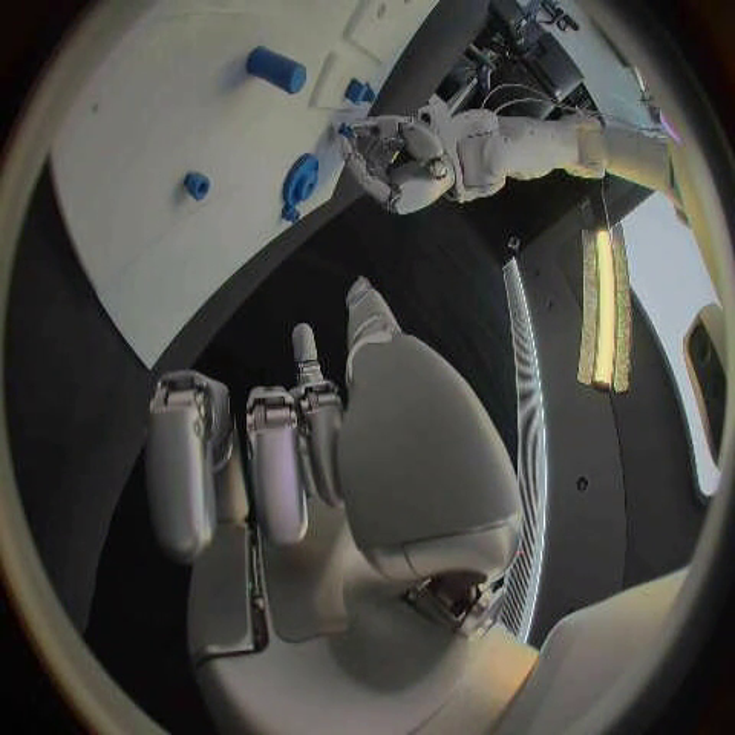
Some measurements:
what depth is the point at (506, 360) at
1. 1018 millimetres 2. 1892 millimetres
2
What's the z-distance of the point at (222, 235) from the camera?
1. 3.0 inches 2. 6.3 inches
2
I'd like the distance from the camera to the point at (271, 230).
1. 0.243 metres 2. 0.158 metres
1
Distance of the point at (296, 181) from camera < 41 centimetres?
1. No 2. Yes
2
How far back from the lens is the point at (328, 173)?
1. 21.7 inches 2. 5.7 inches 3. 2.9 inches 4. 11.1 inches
4
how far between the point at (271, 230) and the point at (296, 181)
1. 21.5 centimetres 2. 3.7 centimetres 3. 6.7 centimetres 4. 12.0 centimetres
3
